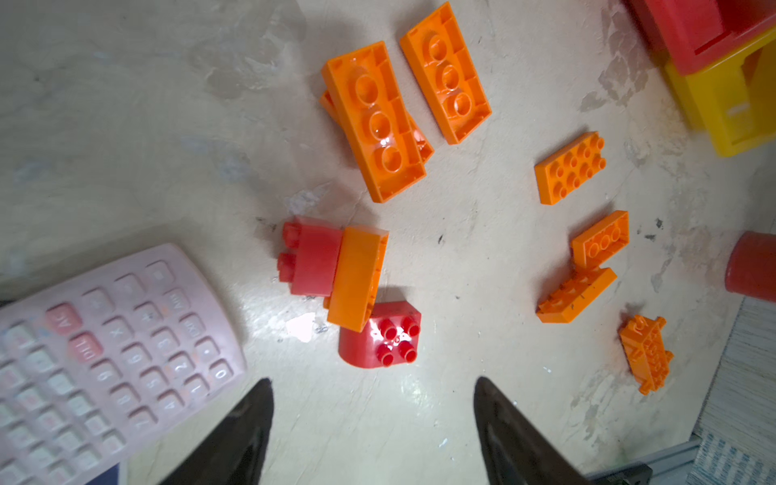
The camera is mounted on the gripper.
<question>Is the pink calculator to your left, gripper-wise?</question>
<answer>yep</answer>
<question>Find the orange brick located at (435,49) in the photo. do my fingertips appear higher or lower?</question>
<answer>lower</answer>
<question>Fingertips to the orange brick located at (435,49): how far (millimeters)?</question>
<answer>approx. 165 millimetres</answer>
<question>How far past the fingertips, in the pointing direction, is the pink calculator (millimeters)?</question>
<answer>approx. 22 millimetres</answer>
